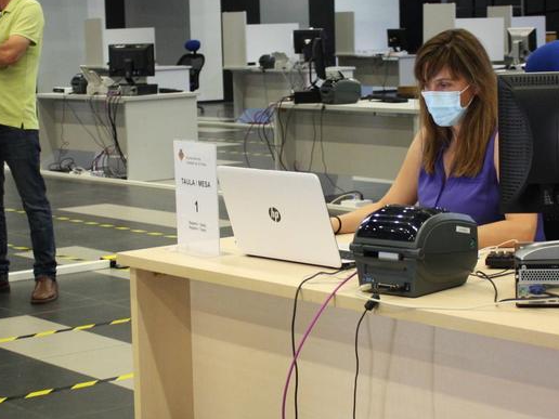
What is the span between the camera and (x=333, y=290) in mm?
2926

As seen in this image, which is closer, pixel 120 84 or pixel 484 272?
pixel 484 272

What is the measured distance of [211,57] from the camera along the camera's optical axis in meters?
21.0

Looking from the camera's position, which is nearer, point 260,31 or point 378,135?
point 378,135

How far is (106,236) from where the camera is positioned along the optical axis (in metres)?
8.55

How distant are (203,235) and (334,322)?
436mm

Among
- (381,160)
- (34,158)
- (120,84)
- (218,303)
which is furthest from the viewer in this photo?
(120,84)

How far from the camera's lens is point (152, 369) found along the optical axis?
3.64 metres

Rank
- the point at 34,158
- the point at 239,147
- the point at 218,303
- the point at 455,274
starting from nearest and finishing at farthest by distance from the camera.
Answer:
1. the point at 455,274
2. the point at 218,303
3. the point at 34,158
4. the point at 239,147

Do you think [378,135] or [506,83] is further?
[378,135]

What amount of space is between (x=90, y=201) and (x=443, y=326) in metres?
7.87

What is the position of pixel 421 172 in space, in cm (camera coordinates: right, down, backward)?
(40, -10, -384)

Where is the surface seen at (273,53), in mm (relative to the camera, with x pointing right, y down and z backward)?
(-65, -1692, -14783)

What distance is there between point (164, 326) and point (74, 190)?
763 centimetres

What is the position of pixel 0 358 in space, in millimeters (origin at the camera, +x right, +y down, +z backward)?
(-1105, 592, -5350)

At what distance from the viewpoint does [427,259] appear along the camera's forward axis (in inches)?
110

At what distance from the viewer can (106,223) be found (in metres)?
9.14

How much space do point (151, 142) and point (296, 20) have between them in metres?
10.8

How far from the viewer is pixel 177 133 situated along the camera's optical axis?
39.1ft

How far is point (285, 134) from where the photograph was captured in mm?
10641

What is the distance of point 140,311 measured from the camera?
3614 millimetres

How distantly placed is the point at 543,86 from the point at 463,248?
405mm

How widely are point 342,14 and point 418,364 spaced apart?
1704 centimetres
